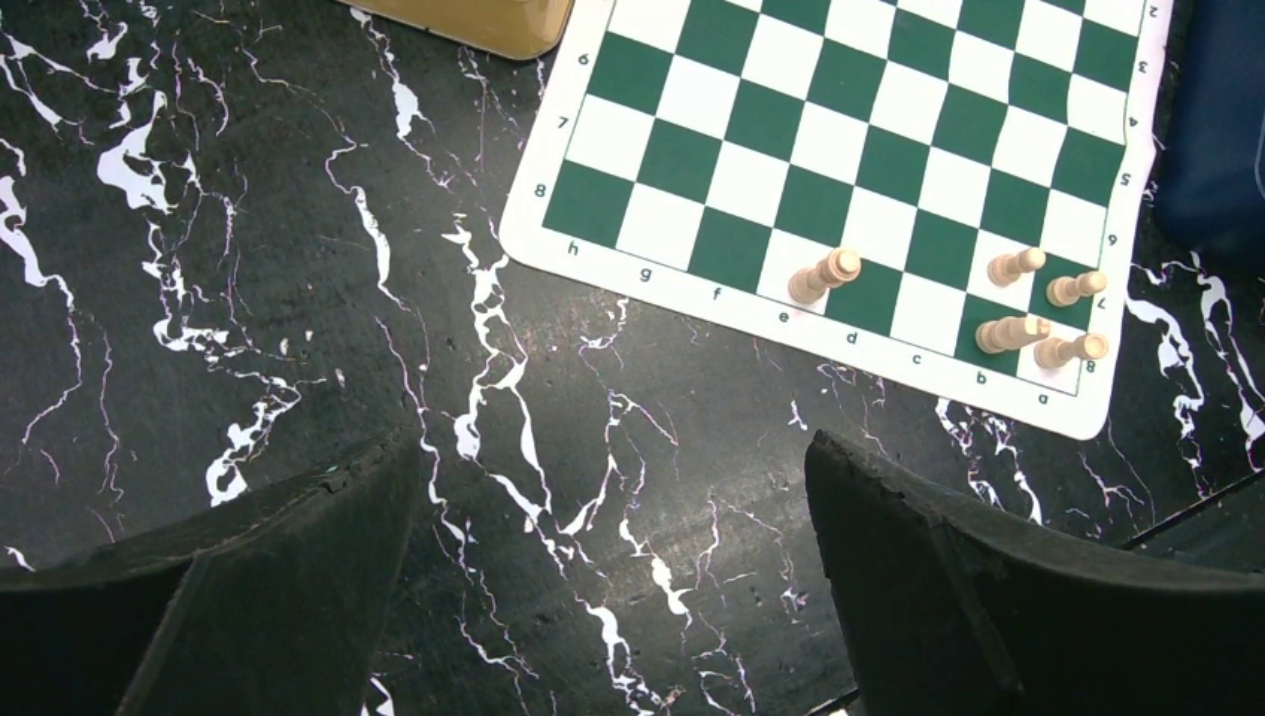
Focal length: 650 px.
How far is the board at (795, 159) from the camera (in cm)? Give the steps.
Actual size ≈ 33.7 cm
Endpoints: (539, 113), (1136, 221)
Apparent size = √((1136 - 539)² + (221 - 113)²) = 607 px
Distance = focal length × actual size / apparent size = 650 × 33.7 / 607 = 36.1 cm
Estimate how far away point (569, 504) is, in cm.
30.1
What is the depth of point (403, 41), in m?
0.315
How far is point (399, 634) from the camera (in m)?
0.284
